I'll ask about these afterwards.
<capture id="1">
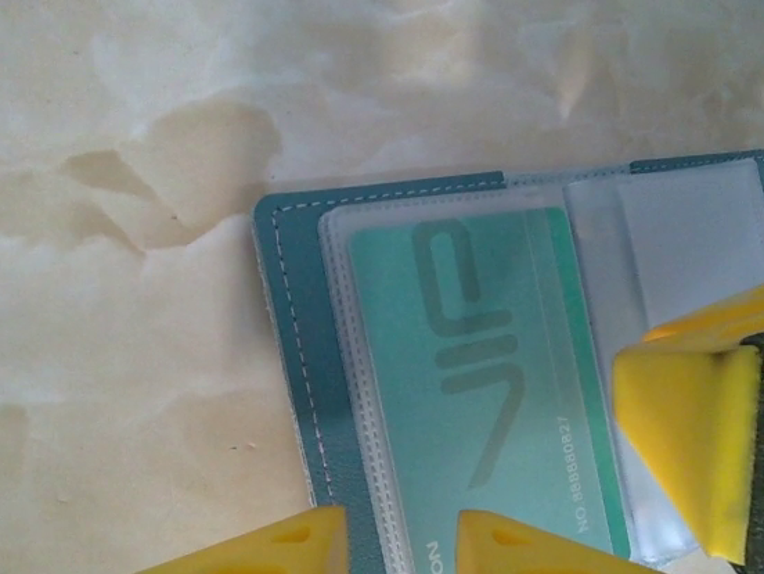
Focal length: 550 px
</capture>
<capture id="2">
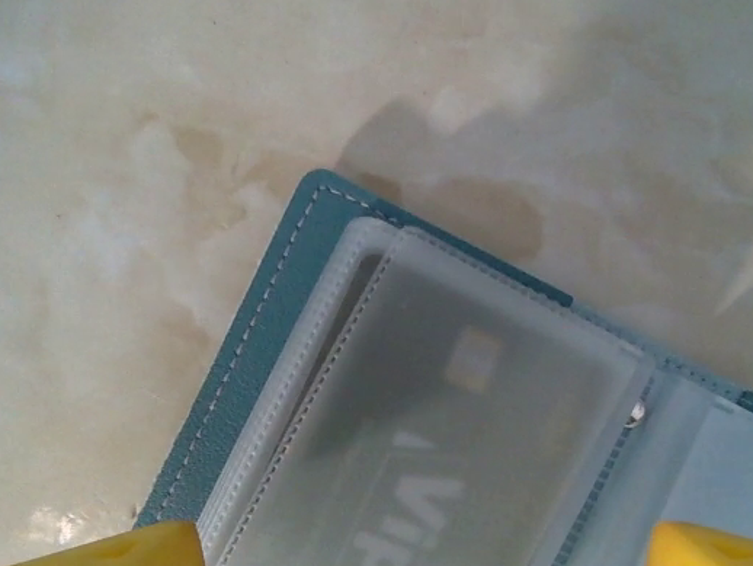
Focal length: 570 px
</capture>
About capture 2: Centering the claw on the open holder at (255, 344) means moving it 3.2 cm left and 2.4 cm up.
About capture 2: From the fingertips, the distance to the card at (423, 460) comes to 1.9 cm.
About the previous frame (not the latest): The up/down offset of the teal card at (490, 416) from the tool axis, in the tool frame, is 0.6 cm up.
